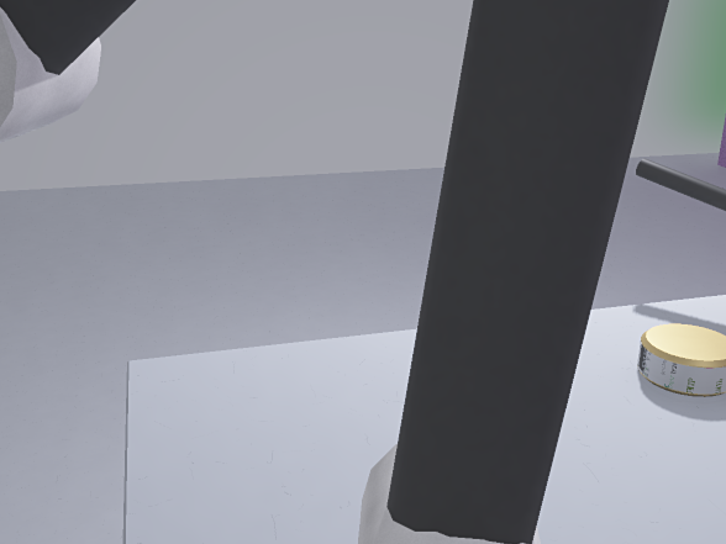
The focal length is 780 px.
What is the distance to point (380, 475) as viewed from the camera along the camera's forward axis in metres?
0.335

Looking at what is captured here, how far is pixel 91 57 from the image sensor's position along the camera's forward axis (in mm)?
353

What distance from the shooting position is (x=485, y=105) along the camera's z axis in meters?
0.233

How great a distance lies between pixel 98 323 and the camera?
9.080 feet

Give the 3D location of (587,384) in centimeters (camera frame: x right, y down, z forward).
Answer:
(20.0, 10.0, 69.3)

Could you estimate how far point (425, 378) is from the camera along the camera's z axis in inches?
10.66

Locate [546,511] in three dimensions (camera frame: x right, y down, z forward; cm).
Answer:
(12.4, 16.2, 52.5)

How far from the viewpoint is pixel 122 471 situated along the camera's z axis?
1.930 m

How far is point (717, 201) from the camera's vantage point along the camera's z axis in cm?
84.5

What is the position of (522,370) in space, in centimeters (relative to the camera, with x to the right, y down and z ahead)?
(5.2, 3.2, 25.2)

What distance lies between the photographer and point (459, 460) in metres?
0.266

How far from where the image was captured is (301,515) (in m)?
0.520
